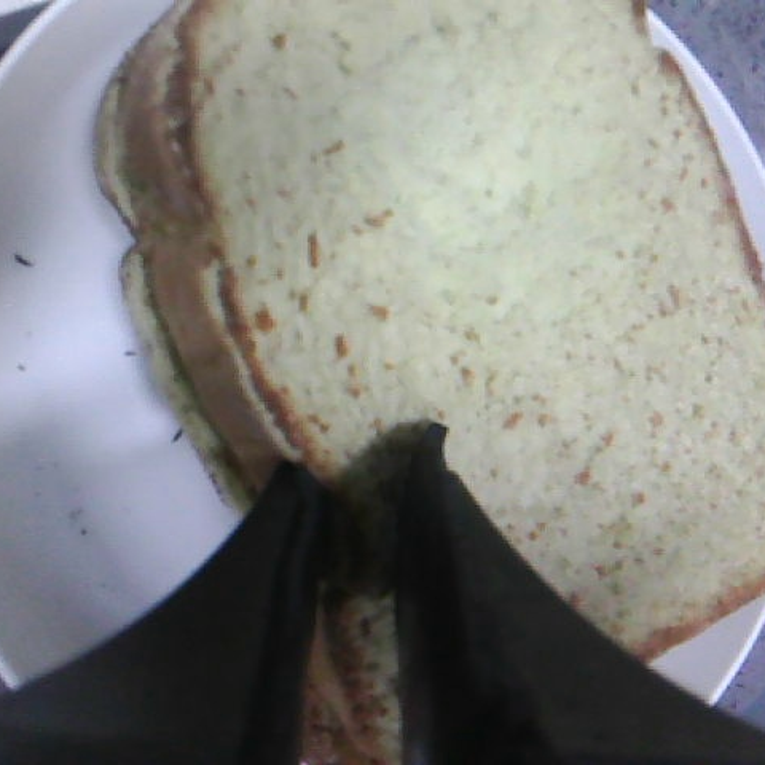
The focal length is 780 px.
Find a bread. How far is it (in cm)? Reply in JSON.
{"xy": [448, 211], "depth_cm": 13.0}
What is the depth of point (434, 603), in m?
0.09
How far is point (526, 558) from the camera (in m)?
0.13
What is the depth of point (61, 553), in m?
0.14
